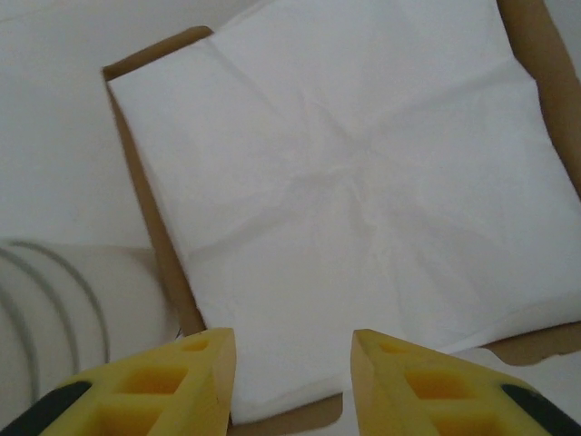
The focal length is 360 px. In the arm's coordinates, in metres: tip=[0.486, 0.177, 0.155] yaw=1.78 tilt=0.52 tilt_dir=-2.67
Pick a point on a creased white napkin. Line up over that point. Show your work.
Creased white napkin: at (363, 182)
Where the gripper would land: (319, 289)
Gap right in the picture: about 0.023 m
Gap up in the picture: about 0.054 m
Picture right, in the arm's axes = (cos(yaw), sin(yaw)) = (cos(1.78), sin(1.78)) = (-0.208, 0.978)
Picture up, in the arm's axes = (-sin(yaw), cos(yaw)) = (-0.978, -0.208)
Move = gap right * picture right + gap up * picture up = 0.023 * (-0.208, 0.978) + 0.054 * (-0.978, -0.208) = (-0.058, 0.011) m
New position = tip + move = (0.486, 0.177) + (-0.058, 0.011) = (0.428, 0.188) m
Distance to move = sqrt((-0.058)^2 + 0.011^2) = 0.059 m
Lined up already (within 0.02 m)? 0.059 >= 0.02, so no
